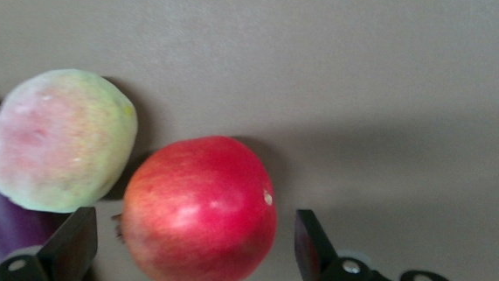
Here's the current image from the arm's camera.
- how far from the round red fruit at pixel x=200, y=213 are the gripper tips right now
A) 0.5 centimeters
B) 2.2 centimeters
C) 1.0 centimeters
- B) 2.2 centimeters
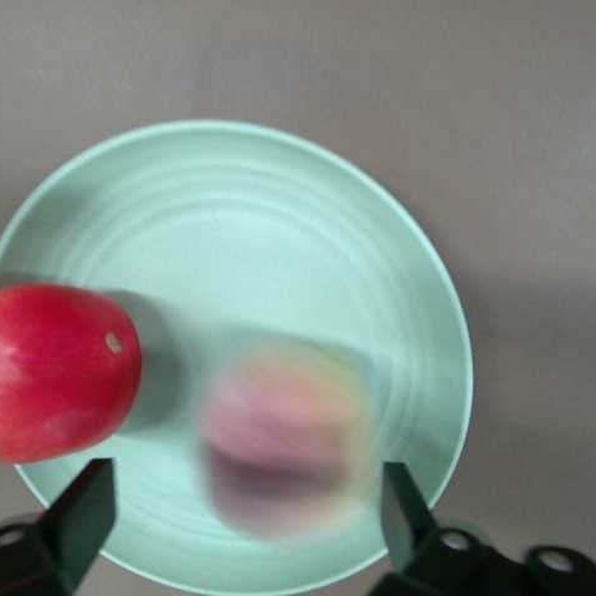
- how far from the red fruit at pixel x=35, y=369 are the gripper tips right now
A) 3.9 centimeters
B) 8.4 centimeters
- B) 8.4 centimeters
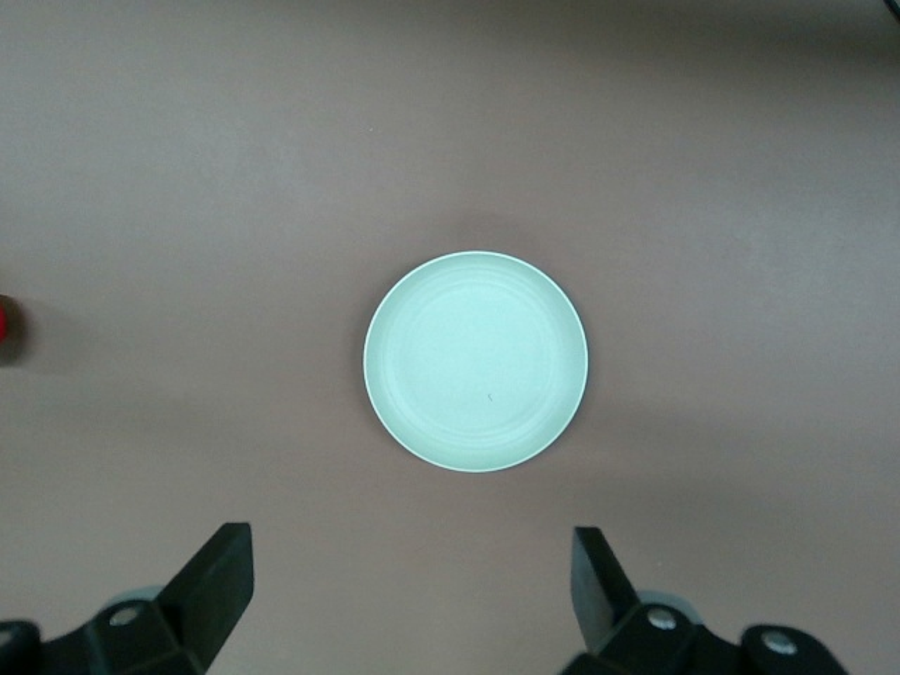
- how far from the green plate at pixel x=476, y=360 are the gripper tips right now
A) 23.7 centimeters
B) 40.5 centimeters
- B) 40.5 centimeters
